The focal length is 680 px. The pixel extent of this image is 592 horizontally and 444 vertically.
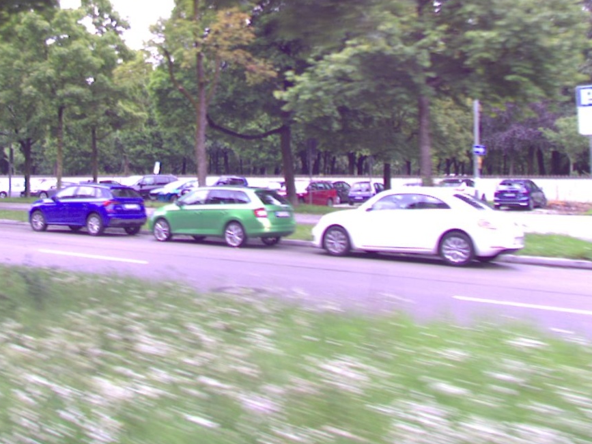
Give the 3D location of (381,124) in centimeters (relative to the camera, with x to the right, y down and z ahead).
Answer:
(351, -403, 2946)

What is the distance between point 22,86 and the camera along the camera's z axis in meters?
26.7

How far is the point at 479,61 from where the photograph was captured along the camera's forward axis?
16048 mm

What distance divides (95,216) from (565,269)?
12.2m

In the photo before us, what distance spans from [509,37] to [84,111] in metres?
14.8

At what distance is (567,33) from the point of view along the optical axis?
1647 centimetres

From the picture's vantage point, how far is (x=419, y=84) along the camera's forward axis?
52.7 ft

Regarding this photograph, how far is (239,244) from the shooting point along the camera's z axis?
1632 cm

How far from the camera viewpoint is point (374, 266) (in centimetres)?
1389

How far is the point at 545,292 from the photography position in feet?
35.0

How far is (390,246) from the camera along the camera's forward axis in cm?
1421

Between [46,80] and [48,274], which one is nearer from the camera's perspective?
[48,274]

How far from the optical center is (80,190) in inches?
779

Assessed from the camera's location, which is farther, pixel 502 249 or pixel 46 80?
pixel 46 80

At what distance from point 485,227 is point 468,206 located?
57 cm

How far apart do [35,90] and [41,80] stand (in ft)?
2.79

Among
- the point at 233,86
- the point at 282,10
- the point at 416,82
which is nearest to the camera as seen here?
the point at 282,10

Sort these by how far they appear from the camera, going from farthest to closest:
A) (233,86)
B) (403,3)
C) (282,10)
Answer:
1. (233,86)
2. (403,3)
3. (282,10)

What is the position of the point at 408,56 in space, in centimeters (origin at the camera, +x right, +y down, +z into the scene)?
(245, -360, 1546)

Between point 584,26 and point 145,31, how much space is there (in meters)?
11.8

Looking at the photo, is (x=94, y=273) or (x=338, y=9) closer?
(x=338, y=9)

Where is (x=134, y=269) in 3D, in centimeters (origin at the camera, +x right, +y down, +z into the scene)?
(-291, 84, 1205)

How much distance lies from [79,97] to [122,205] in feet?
20.3
